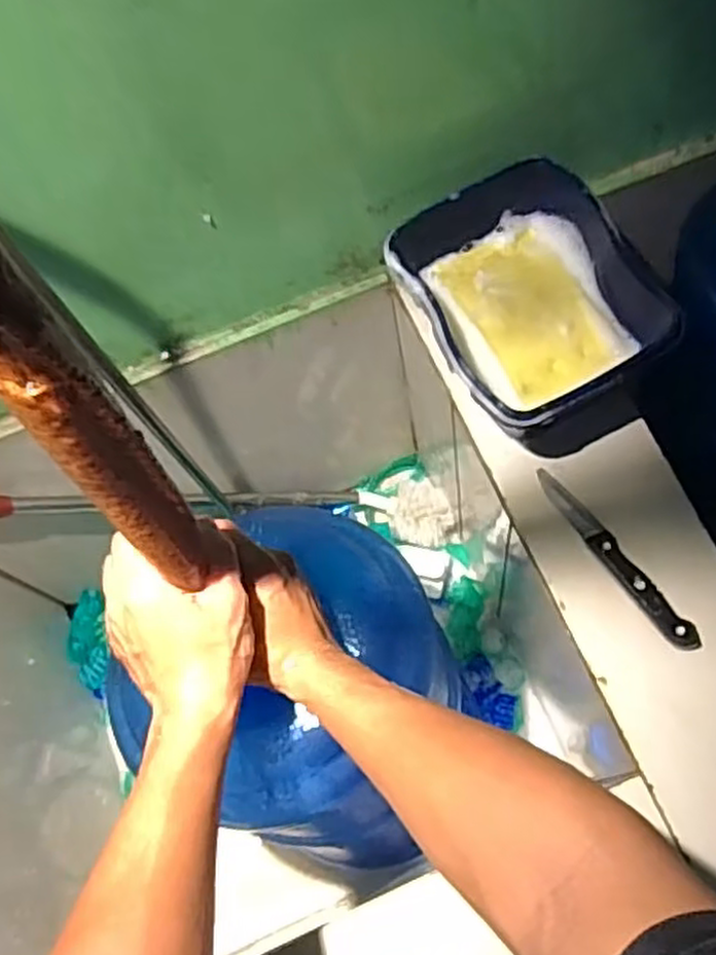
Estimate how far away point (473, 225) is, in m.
0.569
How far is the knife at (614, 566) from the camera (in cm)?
58.9
